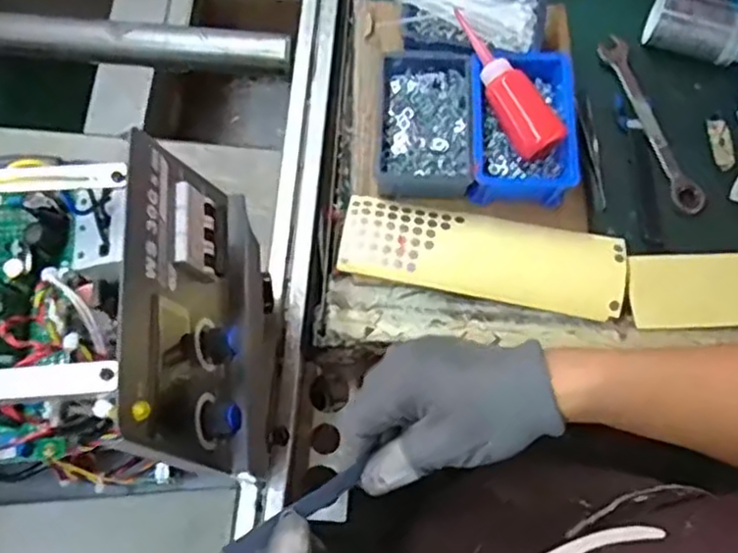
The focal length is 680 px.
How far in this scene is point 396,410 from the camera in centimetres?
37.3

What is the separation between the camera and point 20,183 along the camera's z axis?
374 mm

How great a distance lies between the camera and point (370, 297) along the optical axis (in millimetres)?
651

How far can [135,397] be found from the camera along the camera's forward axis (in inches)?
13.58

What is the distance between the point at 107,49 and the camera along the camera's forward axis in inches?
30.44

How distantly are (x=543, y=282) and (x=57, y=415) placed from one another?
441mm

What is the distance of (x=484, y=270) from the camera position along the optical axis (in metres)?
0.650

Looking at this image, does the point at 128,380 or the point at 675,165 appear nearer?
the point at 128,380

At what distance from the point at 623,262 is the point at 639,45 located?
26.2 cm

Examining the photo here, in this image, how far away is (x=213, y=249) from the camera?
0.440 metres

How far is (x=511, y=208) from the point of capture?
67.2 centimetres

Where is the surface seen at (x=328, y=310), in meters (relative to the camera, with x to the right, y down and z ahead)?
(-0.038, 0.032, 0.644)

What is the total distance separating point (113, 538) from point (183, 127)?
111.8cm

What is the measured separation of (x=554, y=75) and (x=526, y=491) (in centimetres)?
40.3

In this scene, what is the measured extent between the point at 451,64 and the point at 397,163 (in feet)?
0.386

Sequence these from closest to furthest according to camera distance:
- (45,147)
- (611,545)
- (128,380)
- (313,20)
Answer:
(611,545) < (128,380) < (45,147) < (313,20)

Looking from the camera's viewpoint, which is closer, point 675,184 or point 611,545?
point 611,545

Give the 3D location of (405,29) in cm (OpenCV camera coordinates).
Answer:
(3.7, -24.7, 68.3)

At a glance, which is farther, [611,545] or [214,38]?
[214,38]

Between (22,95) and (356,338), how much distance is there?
4.587 ft

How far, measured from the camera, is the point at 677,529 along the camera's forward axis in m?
0.262

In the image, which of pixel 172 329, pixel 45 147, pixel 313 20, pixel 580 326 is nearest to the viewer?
pixel 172 329

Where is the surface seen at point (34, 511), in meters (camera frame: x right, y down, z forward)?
(-0.288, 0.202, 0.588)
